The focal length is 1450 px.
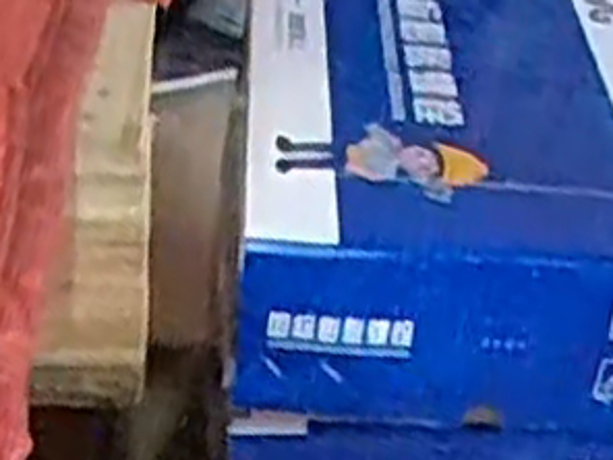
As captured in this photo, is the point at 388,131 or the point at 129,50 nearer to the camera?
the point at 129,50

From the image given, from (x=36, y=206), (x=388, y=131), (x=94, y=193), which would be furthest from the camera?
(x=388, y=131)

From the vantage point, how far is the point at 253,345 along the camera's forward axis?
0.81 metres

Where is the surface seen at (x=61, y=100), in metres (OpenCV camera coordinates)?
(-0.119, -0.063, 0.707)

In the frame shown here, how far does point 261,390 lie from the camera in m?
0.83

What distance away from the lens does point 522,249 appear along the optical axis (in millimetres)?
790

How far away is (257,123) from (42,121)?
0.680 ft

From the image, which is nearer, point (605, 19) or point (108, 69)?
point (108, 69)

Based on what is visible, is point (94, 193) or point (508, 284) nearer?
point (94, 193)

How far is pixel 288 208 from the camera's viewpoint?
2.644 feet

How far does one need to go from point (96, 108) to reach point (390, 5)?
0.35 m

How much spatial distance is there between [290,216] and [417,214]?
70 mm

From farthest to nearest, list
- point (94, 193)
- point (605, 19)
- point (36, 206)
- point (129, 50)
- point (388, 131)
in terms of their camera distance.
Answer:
1. point (605, 19)
2. point (388, 131)
3. point (129, 50)
4. point (94, 193)
5. point (36, 206)

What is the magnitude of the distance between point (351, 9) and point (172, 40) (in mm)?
703

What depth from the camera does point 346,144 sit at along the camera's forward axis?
86.7cm

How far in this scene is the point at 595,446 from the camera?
85.8 cm

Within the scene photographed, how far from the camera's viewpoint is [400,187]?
0.81 metres

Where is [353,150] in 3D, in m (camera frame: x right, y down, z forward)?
(0.028, -0.047, 0.859)

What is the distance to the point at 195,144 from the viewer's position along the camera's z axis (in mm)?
1787

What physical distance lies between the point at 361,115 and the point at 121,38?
177 millimetres

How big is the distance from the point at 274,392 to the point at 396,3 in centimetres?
32.8

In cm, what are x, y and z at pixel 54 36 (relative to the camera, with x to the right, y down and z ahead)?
(-13.0, -10.1, 75.2)

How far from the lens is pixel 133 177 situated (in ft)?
2.30
